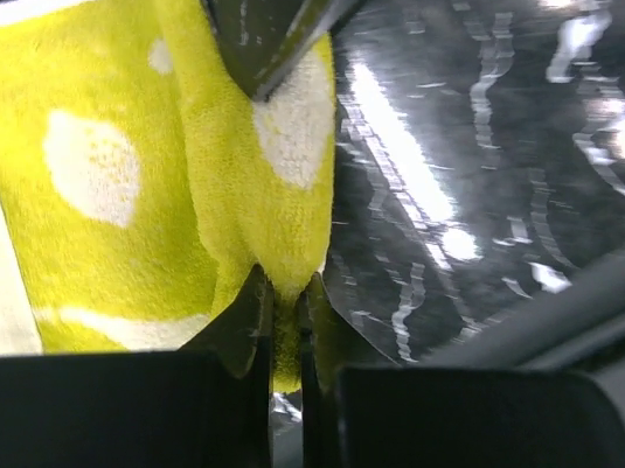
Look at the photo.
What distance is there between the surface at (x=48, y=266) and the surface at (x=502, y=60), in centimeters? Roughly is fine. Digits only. 17
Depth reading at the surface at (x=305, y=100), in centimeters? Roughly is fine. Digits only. 13
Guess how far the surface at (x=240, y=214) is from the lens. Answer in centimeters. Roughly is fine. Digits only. 13
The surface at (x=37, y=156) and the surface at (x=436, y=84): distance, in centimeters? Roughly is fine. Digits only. 14
